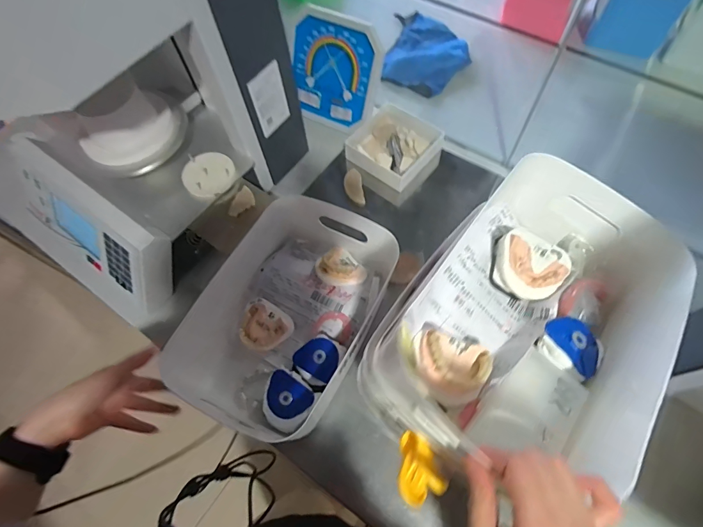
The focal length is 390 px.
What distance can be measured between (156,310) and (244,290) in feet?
0.491

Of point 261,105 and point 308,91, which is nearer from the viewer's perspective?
point 261,105

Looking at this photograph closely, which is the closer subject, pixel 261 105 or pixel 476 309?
pixel 476 309

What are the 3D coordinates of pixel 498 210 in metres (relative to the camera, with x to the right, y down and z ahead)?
(0.178, -0.064, 0.480)

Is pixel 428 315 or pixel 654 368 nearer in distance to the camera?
pixel 654 368

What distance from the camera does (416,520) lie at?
48.1 centimetres

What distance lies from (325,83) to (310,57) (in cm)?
5.2

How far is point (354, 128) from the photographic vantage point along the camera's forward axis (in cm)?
73.8

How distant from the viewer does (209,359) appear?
0.576m

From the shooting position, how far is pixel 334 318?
0.570 meters

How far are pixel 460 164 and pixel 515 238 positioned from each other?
0.325 meters

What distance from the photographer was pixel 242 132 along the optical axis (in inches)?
23.47

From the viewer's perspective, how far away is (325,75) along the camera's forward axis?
74.3 centimetres

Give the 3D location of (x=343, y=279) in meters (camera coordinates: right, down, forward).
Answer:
(-0.012, 0.024, 0.581)

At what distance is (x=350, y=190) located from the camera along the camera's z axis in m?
0.714

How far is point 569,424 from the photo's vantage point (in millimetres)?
355

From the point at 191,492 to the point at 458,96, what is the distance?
0.848 m

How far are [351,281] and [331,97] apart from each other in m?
0.387

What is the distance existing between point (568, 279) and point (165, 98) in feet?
2.087

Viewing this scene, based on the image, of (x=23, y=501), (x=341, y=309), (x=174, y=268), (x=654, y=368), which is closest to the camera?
(x=654, y=368)

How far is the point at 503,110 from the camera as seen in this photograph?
30.25 inches

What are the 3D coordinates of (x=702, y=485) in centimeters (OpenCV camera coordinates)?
(36.6, 23.2, 41.2)

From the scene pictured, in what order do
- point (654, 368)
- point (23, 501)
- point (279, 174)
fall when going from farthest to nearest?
point (279, 174) > point (23, 501) > point (654, 368)
